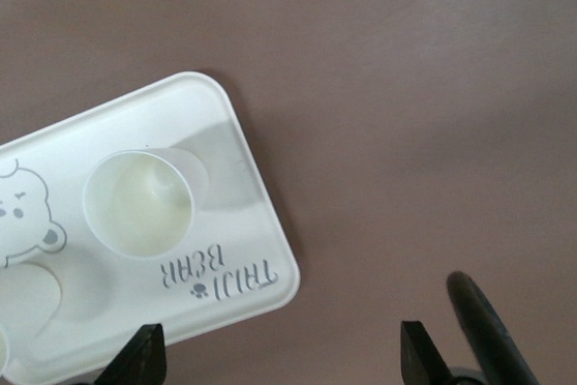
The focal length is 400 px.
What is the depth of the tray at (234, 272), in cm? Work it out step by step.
Physical size ≈ 24.8 cm
Edge pixels: (8, 265), (261, 179)
Size in the image = √((261 - 8)² + (265 - 179)²) = 267 px
Distance from the camera = focal length × physical size / size in the image = 400 × 24.8 / 267 = 37.2 cm
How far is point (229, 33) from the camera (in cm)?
32.1
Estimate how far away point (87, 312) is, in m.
0.373
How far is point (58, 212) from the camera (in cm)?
35.3
